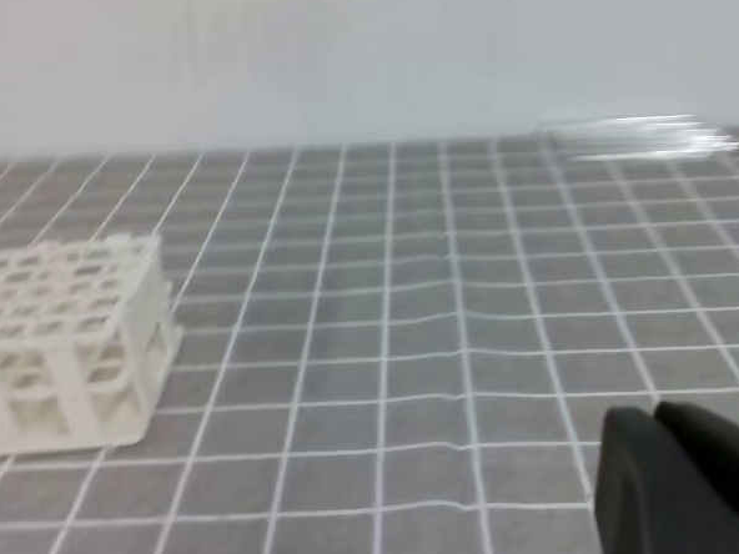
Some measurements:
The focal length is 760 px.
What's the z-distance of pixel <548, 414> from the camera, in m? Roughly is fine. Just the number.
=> 0.38
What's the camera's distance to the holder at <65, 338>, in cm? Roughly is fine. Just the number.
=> 35
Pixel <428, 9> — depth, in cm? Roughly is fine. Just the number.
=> 69
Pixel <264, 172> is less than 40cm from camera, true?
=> no
